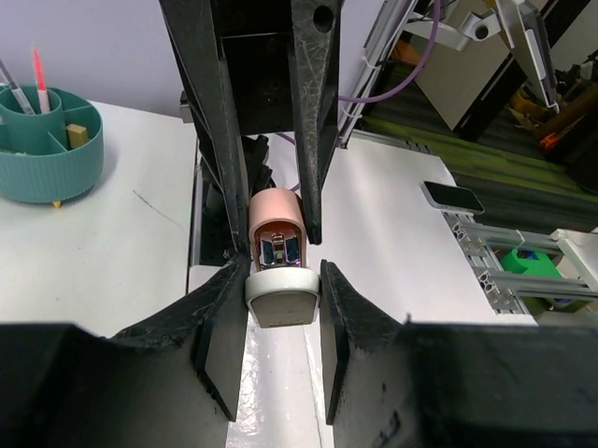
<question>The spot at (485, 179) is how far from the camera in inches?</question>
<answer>118.5</answer>
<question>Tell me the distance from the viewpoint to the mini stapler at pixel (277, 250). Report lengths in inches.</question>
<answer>5.4</answer>
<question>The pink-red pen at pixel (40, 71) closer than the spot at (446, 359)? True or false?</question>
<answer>false</answer>
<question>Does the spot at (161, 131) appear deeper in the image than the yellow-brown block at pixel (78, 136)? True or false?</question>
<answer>true</answer>
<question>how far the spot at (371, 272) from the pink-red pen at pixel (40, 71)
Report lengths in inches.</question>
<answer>20.6</answer>
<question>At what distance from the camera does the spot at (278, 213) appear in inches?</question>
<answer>5.3</answer>
